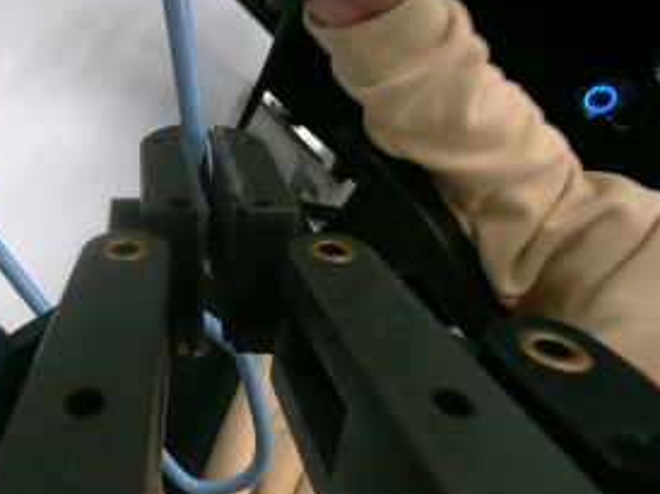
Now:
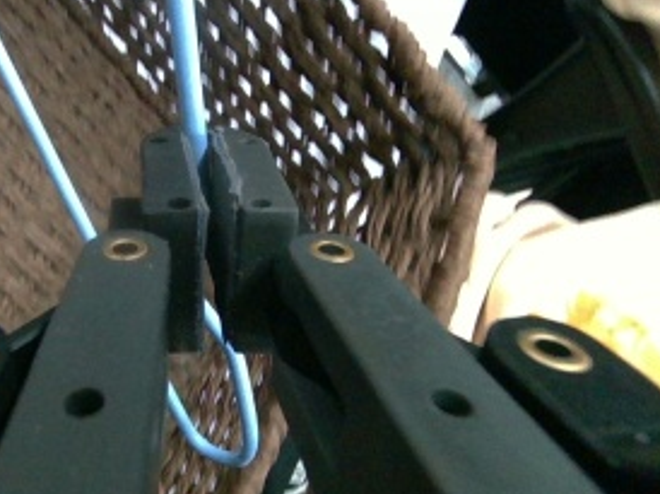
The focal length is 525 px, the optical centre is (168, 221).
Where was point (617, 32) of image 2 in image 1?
[387, 172]
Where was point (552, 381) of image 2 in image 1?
on the gripper
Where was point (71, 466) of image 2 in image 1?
on the gripper
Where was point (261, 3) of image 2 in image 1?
out of view
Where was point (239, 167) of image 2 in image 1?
on the gripper
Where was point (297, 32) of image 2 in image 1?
out of view
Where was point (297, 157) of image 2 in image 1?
out of view
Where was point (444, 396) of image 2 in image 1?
on the gripper
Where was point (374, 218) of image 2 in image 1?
out of view
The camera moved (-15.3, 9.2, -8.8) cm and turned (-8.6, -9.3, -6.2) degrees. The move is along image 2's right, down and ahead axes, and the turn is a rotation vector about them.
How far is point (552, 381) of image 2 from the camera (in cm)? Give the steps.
In image 1: it moves with the camera, so can't triangulate
Estimated depth ≈ 5.8 cm
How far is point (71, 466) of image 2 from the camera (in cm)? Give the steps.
In image 1: it moves with the camera, so can't triangulate
Estimated depth ≈ 4.7 cm
